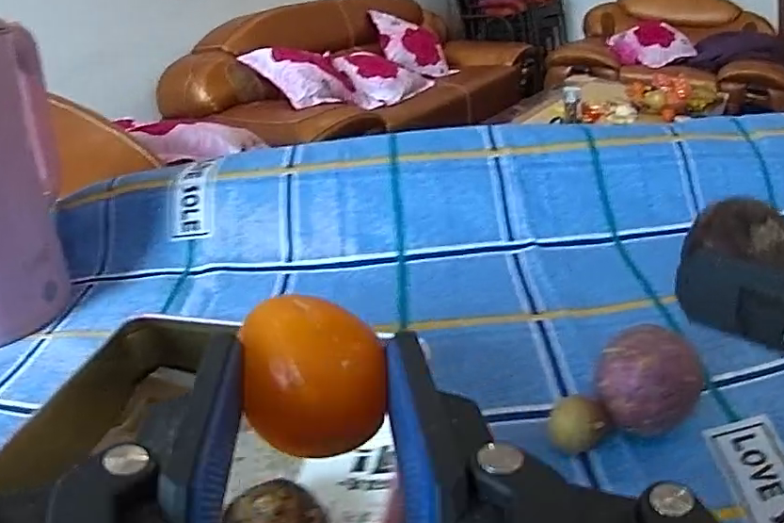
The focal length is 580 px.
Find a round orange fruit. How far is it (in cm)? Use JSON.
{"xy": [316, 366], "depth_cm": 11.2}
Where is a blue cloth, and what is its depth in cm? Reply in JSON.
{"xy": [515, 246], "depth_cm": 38.0}
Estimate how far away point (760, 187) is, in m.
0.36
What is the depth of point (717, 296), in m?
0.11
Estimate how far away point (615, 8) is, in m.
3.32
